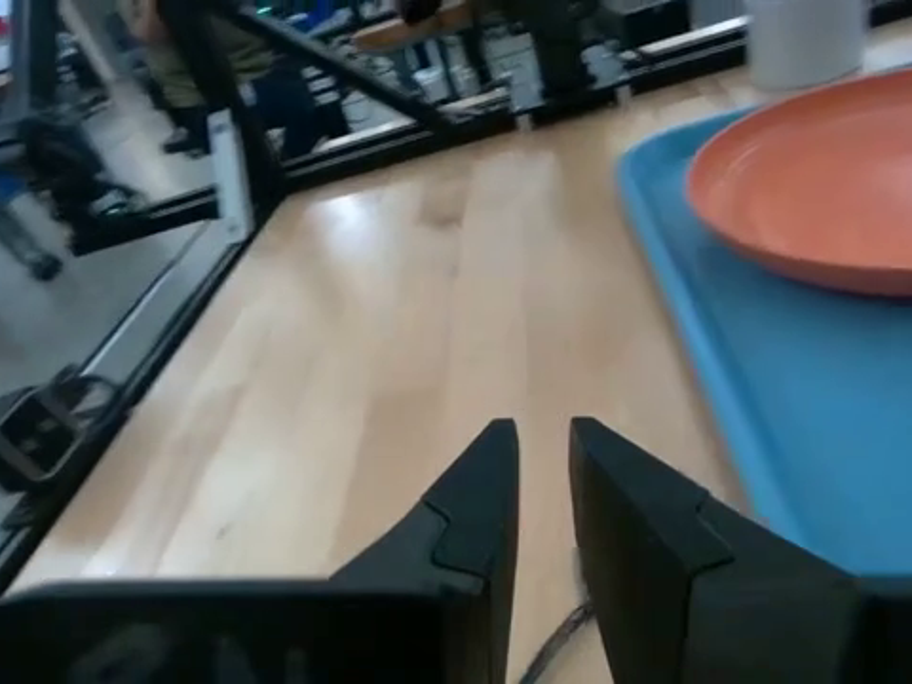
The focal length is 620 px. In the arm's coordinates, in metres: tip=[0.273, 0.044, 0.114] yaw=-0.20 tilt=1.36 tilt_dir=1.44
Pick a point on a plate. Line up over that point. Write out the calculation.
Plate: pixel (903, 187)
Where the gripper would land: below the picture
Offset right in the picture ≈ 0.204 m
Offset up in the picture ≈ 0.268 m
Picture right, in the arm's axes = (cos(yaw), sin(yaw)) = (cos(-0.20), sin(-0.20)) = (0.980, -0.199)
Picture up, in the arm's axes = (-sin(yaw), cos(yaw)) = (0.199, 0.980)
Move = offset right × picture right + offset up × picture up = 0.204 × (0.980, -0.199) + 0.268 × (0.199, 0.980) = (0.253, 0.222) m
New position = tip + move = (0.273, 0.044) + (0.253, 0.222) = (0.526, 0.266) m
Length of the move = √(0.253² + 0.222²) = 0.337 m
Already lined up (within 0.02 m)? 0.337 ≥ 0.02, so no
